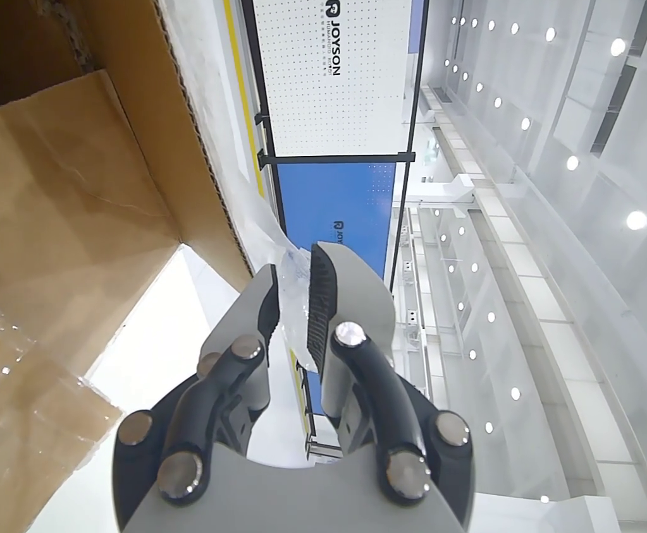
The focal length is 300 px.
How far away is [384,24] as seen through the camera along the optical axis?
5.714ft

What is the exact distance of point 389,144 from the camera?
7.233 ft

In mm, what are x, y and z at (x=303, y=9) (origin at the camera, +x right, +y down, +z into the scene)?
(-124, -1538, 1744)

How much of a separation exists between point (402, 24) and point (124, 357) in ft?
7.08

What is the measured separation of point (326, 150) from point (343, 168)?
0.19 meters

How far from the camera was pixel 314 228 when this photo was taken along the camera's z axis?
2745mm

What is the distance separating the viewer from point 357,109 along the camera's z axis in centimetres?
208.7

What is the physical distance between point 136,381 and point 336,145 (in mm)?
2146

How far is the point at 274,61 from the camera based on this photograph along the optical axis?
1957 mm

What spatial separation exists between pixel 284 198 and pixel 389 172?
885mm

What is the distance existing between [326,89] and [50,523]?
7.469ft

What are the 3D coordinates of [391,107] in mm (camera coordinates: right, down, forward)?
(454, -1051, 2049)

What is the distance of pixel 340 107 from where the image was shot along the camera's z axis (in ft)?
6.86

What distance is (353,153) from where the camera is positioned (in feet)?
7.50

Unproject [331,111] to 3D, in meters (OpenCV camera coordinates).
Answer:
(0.048, -1.063, 2.118)

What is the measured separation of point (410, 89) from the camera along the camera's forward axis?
77.08 inches

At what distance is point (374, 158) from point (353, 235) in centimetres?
71.1

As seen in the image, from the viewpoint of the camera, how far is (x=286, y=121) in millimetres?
2205
